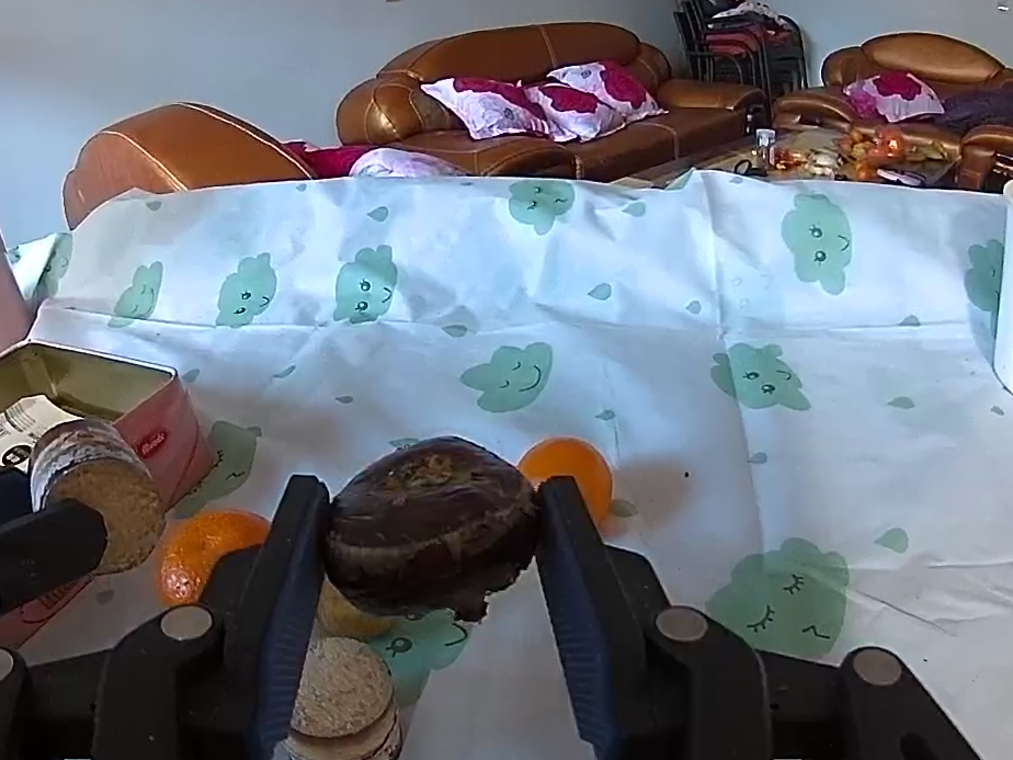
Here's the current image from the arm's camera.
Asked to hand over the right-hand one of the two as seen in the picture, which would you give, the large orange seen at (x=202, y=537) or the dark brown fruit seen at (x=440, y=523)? the dark brown fruit
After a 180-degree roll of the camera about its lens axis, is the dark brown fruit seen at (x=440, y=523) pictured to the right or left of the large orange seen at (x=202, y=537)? left
